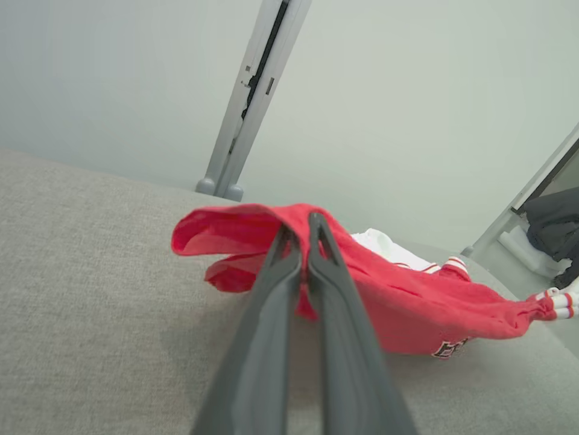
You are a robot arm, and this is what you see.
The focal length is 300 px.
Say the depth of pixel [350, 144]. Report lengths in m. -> Close to 0.726 m.
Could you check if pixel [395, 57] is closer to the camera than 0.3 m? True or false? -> false
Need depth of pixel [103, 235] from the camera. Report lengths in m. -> 0.255 m or so.
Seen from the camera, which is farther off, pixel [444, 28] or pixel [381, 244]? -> Farther: pixel [444, 28]
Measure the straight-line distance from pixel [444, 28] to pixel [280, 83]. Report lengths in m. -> Straight line: 0.383 m.
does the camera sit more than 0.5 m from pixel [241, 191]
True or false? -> true
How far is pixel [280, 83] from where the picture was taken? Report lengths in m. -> 0.601 m or so.
